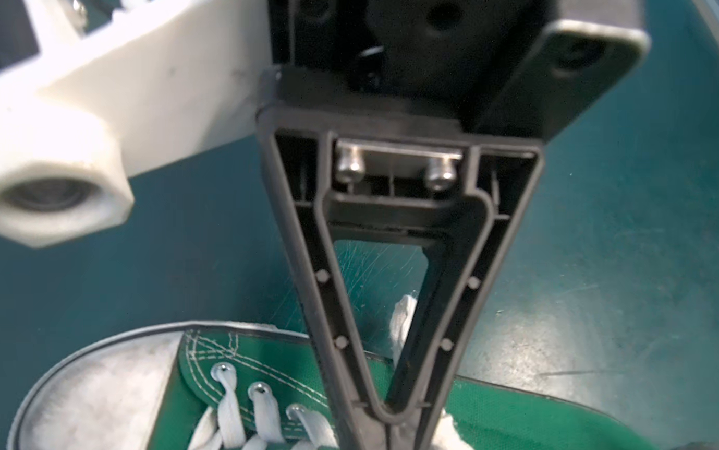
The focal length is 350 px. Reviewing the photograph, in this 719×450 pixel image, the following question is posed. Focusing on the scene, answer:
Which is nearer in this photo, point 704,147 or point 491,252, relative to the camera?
point 491,252

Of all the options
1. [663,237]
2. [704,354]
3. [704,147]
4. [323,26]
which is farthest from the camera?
[704,147]

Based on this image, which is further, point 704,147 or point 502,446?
point 704,147

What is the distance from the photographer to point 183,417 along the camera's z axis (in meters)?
0.12

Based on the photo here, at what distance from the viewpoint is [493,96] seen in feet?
0.24

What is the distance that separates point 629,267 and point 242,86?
24.4 cm

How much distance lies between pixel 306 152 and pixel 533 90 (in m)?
0.05

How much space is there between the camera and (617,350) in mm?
194

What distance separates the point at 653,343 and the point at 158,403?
254 mm

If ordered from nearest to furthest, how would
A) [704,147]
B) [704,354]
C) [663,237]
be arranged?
[704,354], [663,237], [704,147]

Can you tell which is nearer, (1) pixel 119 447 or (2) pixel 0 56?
(2) pixel 0 56

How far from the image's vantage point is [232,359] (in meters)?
0.14

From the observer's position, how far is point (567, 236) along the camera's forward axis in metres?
0.23

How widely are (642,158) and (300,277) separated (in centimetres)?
30.5

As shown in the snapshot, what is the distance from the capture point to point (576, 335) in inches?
7.71

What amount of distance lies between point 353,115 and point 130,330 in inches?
6.47

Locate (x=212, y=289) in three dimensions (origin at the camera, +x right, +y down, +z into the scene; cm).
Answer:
(-8.2, 3.4, 18.6)

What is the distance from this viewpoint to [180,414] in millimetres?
119

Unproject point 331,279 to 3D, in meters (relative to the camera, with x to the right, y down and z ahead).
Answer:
(-0.007, 0.012, 0.078)

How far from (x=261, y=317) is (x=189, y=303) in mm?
40

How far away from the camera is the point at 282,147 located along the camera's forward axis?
0.256 ft

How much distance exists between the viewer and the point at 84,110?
3.09 inches

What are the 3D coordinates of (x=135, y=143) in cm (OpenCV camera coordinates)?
(-5.6, -1.8, 8.9)
